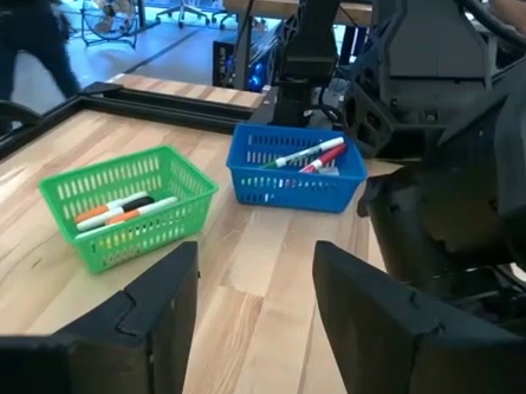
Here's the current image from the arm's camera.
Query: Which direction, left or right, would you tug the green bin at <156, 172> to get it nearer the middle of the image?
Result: right
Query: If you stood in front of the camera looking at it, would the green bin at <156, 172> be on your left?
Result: no
